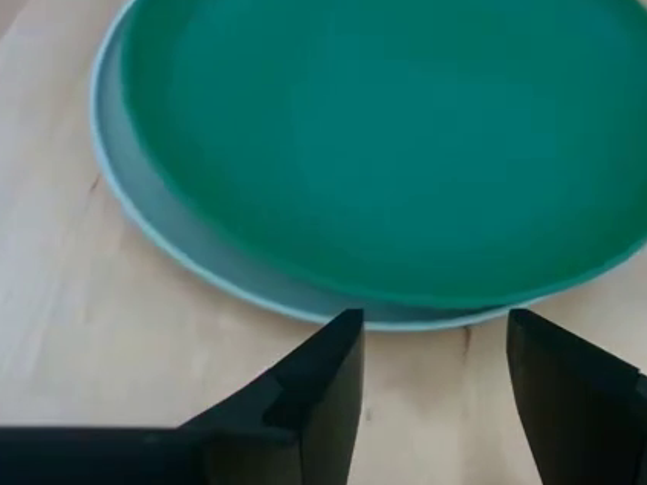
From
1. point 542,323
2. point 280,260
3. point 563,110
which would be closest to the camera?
point 542,323

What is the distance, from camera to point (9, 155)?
239 millimetres

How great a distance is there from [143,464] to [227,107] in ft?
0.695

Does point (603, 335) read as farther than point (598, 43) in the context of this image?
No

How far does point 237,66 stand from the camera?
247 mm

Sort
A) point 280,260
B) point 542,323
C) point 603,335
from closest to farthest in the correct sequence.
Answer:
point 542,323 → point 280,260 → point 603,335

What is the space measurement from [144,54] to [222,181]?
0.212ft

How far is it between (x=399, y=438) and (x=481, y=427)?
0.031 metres

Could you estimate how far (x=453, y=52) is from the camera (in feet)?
0.850

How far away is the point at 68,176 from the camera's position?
23.3 centimetres

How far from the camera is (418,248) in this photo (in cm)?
20.7

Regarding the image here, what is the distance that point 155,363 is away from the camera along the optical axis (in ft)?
0.632

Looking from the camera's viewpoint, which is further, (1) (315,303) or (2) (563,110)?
(2) (563,110)

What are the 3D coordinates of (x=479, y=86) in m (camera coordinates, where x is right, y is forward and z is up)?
(0.081, 0.248, 0.081)

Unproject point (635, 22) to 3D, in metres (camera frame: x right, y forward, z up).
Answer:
(0.160, 0.233, 0.113)

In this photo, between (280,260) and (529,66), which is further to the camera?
(529,66)

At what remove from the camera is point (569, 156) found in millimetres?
223

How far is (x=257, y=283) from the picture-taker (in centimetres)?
19.1

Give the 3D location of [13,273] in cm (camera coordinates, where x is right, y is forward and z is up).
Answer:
(-12.1, 21.1, -1.2)

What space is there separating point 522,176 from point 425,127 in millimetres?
52

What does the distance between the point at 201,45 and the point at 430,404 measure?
19.4 centimetres

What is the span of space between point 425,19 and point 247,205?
15.6cm

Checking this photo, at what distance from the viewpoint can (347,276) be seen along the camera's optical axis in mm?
184
